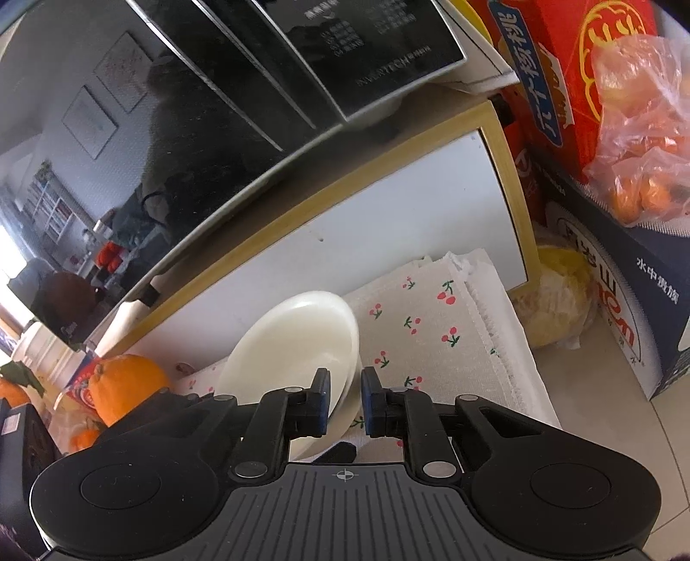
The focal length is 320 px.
Depth estimate for pixel <597, 237>, please. Measure in meters.
Answer: Pixel <597, 237> is at a depth of 0.295 m.
Tell me which of pixel <470, 403> and pixel <79, 321> sits nearer to the lens.
Answer: Out of pixel <470, 403> and pixel <79, 321>, closest to the camera is pixel <470, 403>.
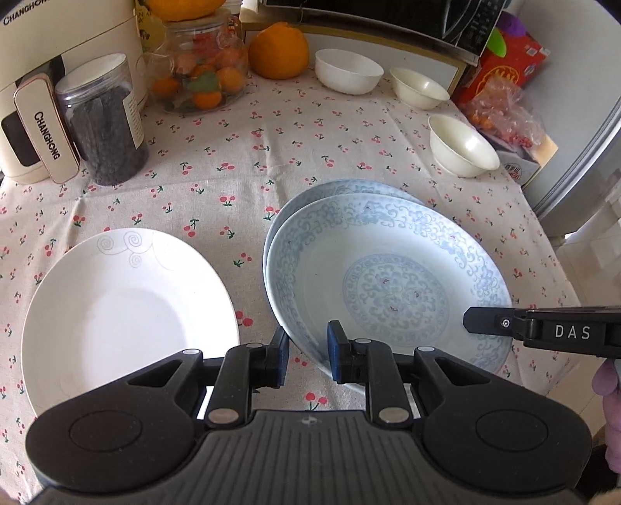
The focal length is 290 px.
Depth estimate for pixel <151, 250>, please. Measure in meters.
Answer: Pixel <151, 250> is at a depth of 0.189 m.
Tell me which of pixel <410, 143> and pixel <400, 423> sits nearer to the lens.
Answer: Out of pixel <410, 143> and pixel <400, 423>, closest to the camera is pixel <400, 423>.
